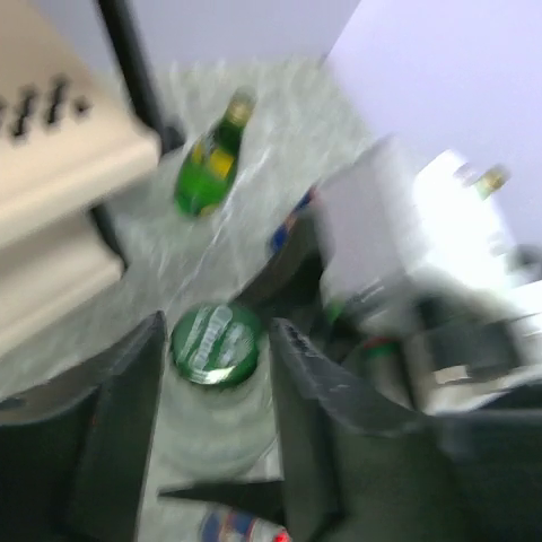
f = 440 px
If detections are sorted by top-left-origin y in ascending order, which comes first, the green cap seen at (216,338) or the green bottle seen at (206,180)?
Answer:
the green bottle
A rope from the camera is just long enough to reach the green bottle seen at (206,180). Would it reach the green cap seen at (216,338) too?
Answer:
yes
